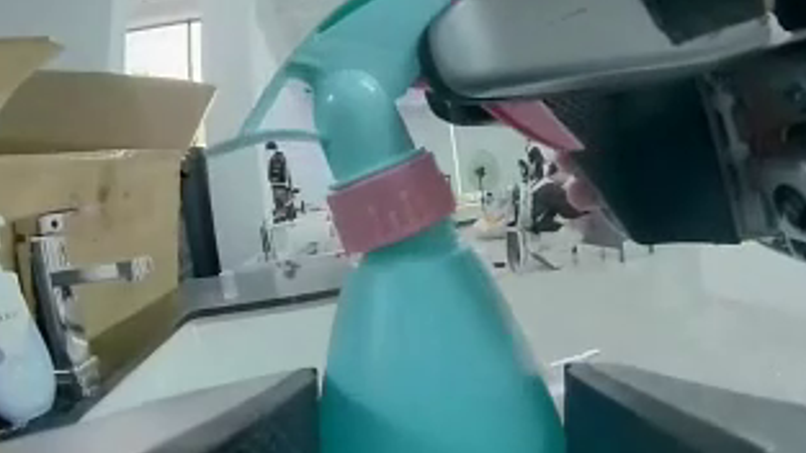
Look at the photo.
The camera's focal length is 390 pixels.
Locate a pink collar and estimate the distance from the camera (inches).

(392, 207), 4.0 in

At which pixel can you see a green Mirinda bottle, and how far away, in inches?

The camera can't see the green Mirinda bottle from here.

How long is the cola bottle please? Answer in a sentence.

The camera can't see the cola bottle from here.

